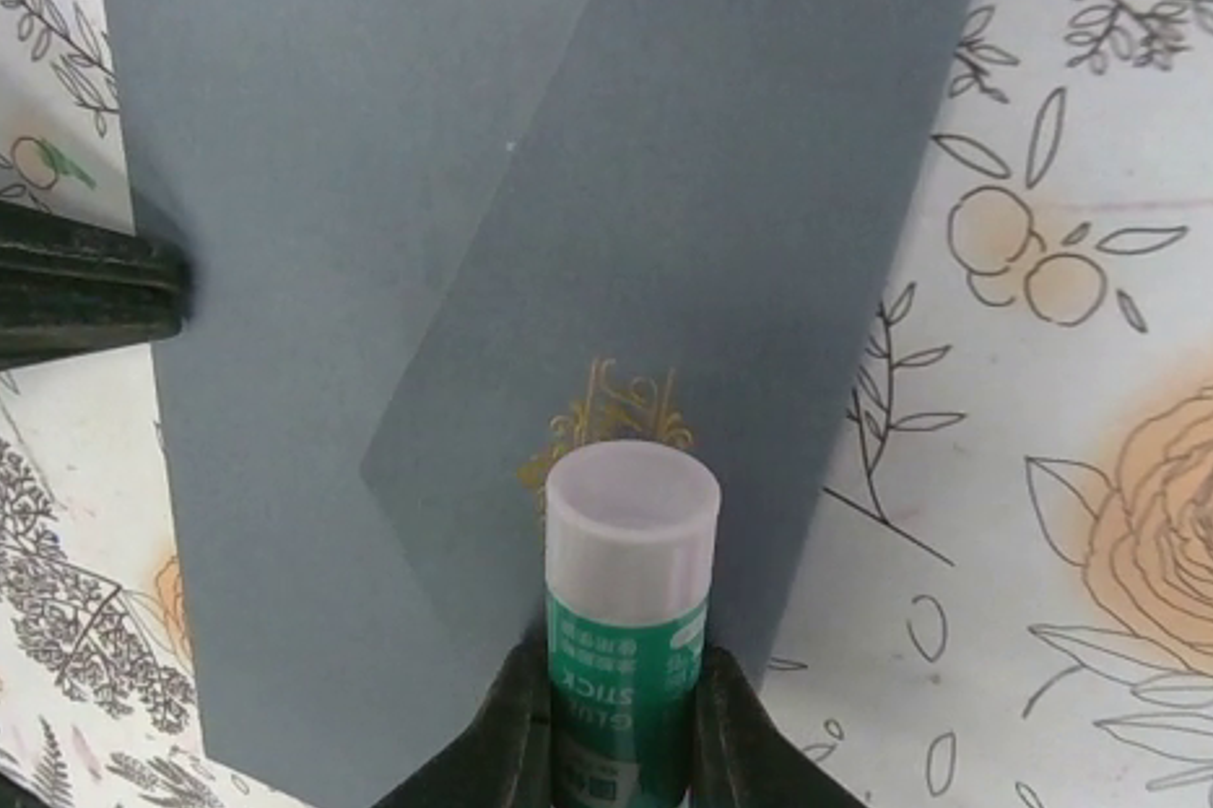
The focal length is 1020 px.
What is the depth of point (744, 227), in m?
0.121
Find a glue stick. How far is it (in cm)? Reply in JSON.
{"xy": [627, 505], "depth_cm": 11.0}
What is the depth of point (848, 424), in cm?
12.9
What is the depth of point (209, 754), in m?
0.223
